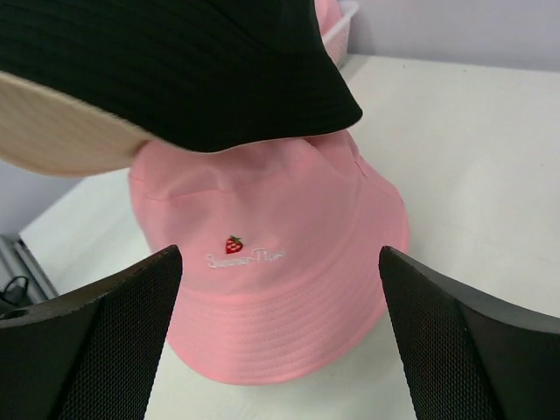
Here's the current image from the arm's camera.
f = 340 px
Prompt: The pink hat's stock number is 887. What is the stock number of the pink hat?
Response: 887

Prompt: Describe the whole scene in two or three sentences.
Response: A pink bucket hat with a small strawberry and some stitched lettering lies on a pale table. Two dark gripper fingers reach in from the bottom corners, and a large black object with a tan edge covers the upper left. Behind it, part of something pink and white shows at the top.

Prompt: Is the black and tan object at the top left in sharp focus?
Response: No, its tan part is blurry

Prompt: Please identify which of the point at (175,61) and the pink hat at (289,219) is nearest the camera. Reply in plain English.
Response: The point at (175,61) and the pink hat at (289,219) differ in depth, and the closer of them is the point at (175,61).

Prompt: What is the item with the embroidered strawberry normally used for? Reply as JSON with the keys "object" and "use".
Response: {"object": "bucket hat", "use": "worn on the head to shade it from the sun"}

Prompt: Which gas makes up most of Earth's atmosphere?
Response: Nitrogen

